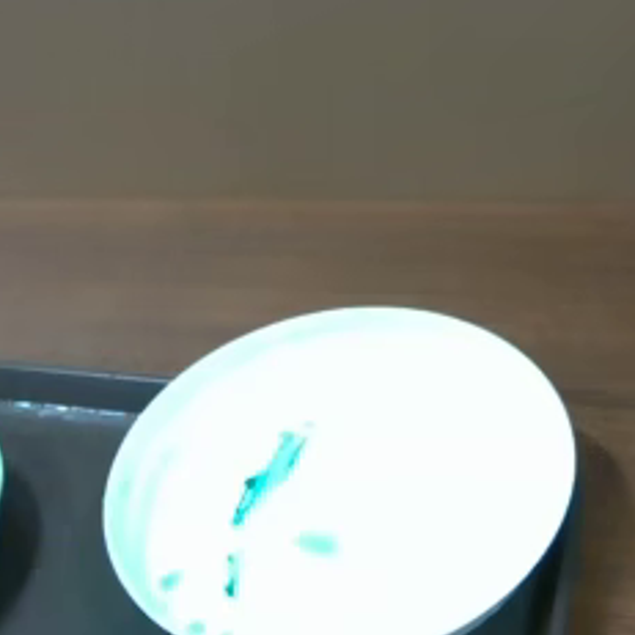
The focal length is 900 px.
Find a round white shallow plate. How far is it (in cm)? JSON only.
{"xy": [342, 479], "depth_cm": 36.5}
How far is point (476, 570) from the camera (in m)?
0.312
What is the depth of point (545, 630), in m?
0.294
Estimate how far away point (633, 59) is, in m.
0.569
